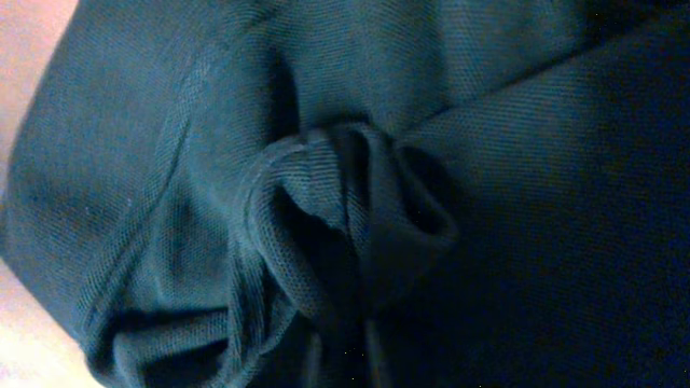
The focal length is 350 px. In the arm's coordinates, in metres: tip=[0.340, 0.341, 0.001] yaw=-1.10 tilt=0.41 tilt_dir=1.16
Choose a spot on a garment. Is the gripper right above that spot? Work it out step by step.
Garment: at (346, 194)
Where the gripper would land: (355, 296)
Offset right in the picture ~ -0.001 m
Offset up in the picture ~ 0.033 m
Picture right, in the arm's axes = (cos(yaw), sin(yaw)) = (cos(-1.10), sin(-1.10)) = (0.454, -0.891)
Picture up, in the arm's axes = (-sin(yaw), cos(yaw)) = (0.891, 0.454)
Move = offset right * picture right + offset up * picture up = -0.001 * (0.454, -0.891) + 0.033 * (0.891, 0.454) = (0.029, 0.016) m
Target = tip + move = (0.340, 0.341) + (0.029, 0.016) = (0.369, 0.357) m
Distance to move = sqrt(0.029**2 + 0.016**2) = 0.033 m
Lined up (within 0.02 m)? 0.033 >= 0.02, so no
